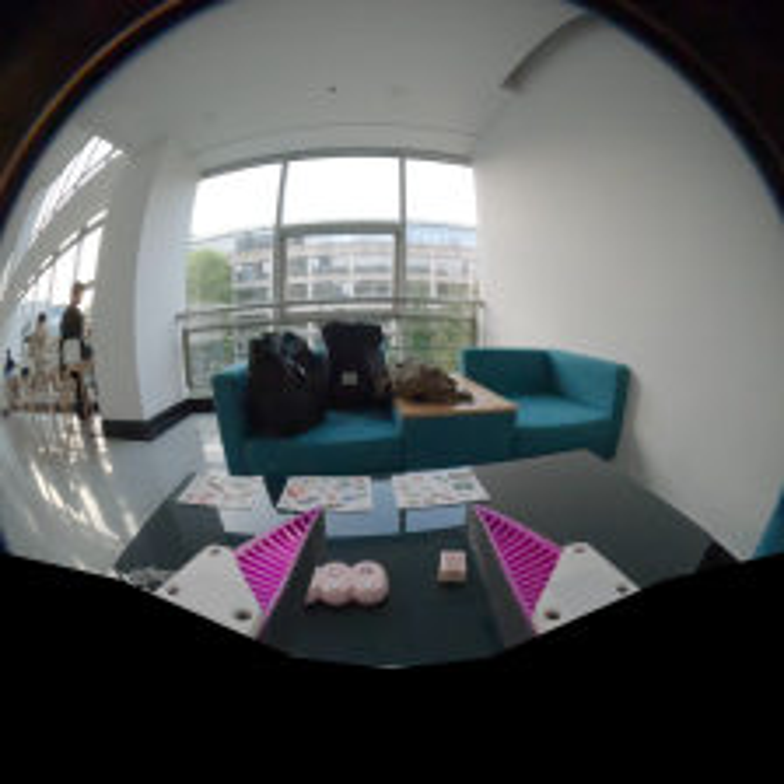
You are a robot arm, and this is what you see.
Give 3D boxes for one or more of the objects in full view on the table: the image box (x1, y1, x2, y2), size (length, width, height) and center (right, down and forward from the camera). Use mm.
small pink box: [438, 550, 466, 581]; [44, 41, 32]; [92, 277, 420] mm

